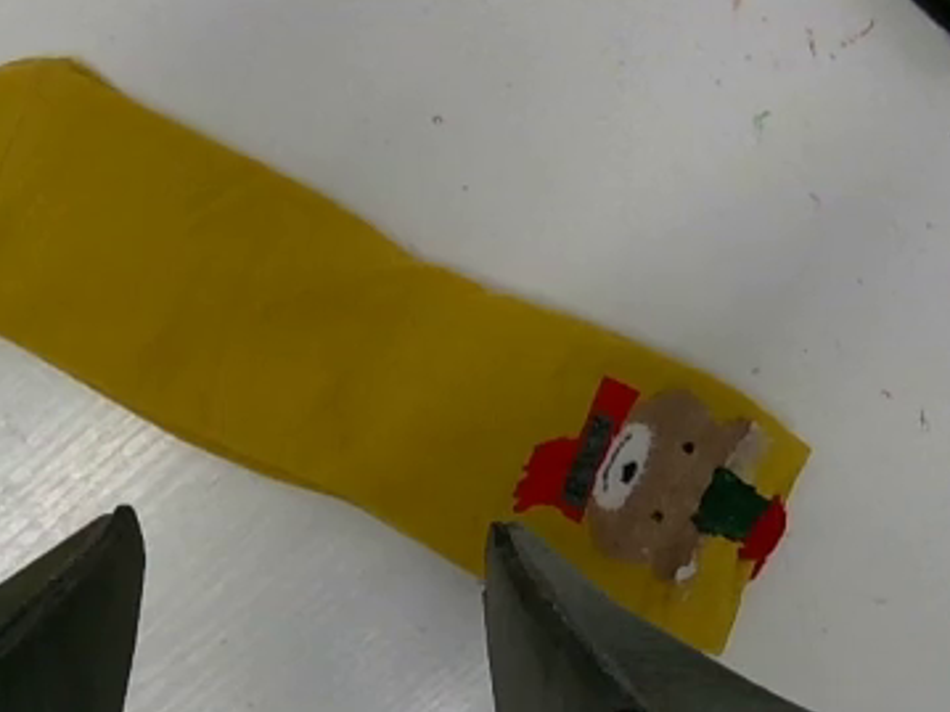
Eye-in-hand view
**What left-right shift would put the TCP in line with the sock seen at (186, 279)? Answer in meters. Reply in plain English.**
0.045 m left.

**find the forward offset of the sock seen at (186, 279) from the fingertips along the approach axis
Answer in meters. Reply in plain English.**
That'd be 0.146 m.

